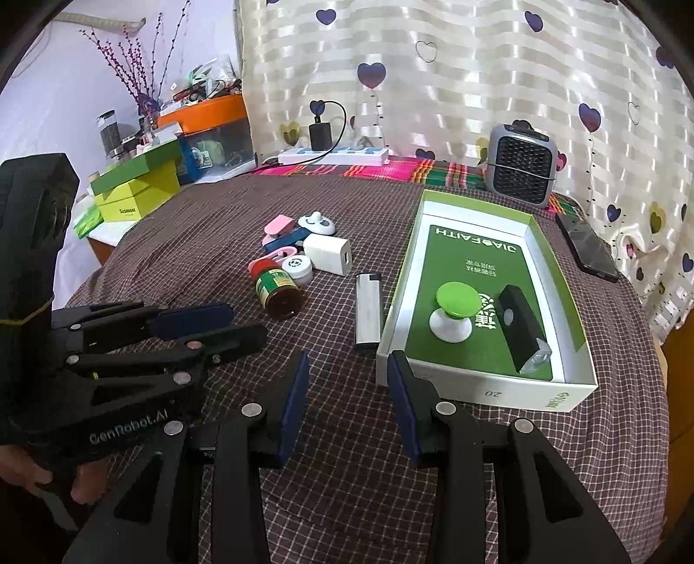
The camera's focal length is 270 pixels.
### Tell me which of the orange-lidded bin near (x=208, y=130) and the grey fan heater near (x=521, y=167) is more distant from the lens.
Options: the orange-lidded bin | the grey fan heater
the orange-lidded bin

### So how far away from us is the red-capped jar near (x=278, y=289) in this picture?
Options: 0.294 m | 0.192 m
0.192 m

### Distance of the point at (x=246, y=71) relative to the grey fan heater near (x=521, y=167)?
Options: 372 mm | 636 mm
636 mm

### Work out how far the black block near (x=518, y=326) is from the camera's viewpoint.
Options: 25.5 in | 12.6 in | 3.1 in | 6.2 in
6.2 in

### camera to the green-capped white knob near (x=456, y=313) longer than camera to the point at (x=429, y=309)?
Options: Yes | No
No

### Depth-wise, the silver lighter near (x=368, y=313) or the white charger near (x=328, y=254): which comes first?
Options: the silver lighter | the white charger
the silver lighter

